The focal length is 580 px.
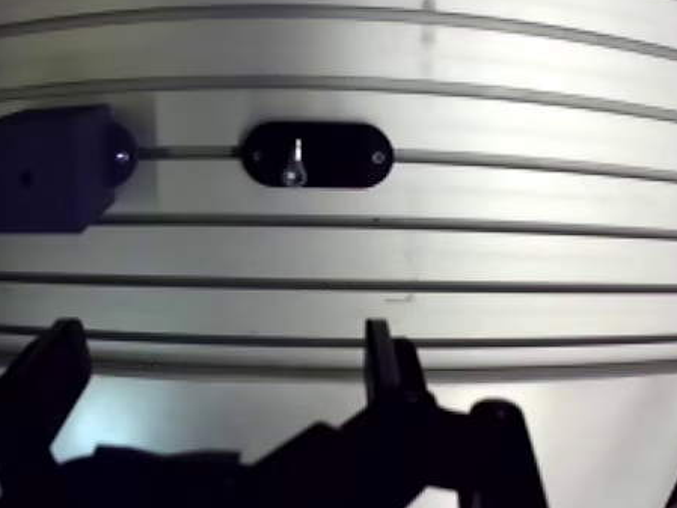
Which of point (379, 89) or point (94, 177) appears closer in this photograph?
point (94, 177)

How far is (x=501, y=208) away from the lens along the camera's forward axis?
1.380 feet

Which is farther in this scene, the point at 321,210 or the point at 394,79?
the point at 321,210

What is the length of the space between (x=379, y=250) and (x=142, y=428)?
0.841 feet

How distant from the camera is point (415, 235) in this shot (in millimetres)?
426

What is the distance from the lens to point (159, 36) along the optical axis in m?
0.37

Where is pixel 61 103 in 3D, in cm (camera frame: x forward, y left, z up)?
(37.9, 20.3, 11.2)

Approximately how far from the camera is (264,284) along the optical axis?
17.30 inches

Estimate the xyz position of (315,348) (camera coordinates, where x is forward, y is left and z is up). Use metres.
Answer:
(0.458, 0.018, -0.076)

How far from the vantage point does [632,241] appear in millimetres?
435

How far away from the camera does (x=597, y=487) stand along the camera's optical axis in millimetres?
511

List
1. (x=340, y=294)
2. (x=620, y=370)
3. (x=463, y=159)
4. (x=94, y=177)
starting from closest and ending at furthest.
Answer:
(x=94, y=177), (x=463, y=159), (x=340, y=294), (x=620, y=370)

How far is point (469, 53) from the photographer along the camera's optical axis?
38.1 cm

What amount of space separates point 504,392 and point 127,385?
316mm

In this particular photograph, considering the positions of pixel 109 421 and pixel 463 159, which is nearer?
pixel 463 159

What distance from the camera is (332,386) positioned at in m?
0.46

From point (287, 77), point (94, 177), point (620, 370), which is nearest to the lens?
point (94, 177)

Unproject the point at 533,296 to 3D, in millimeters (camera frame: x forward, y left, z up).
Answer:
(448, -157, -34)

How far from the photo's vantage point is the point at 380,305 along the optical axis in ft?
1.46

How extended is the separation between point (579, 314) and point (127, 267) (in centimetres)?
36.9

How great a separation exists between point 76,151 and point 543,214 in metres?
0.33

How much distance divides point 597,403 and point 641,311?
3.62 inches

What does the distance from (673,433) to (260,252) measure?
0.44 m
